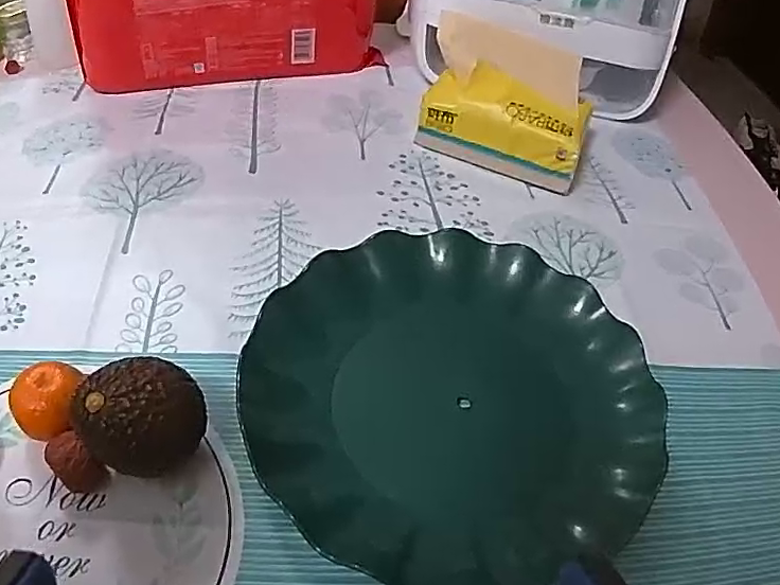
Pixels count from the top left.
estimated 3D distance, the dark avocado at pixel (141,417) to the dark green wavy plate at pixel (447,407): 16.4 cm
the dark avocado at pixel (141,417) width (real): 6.1 cm
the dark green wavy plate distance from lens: 34.8 cm
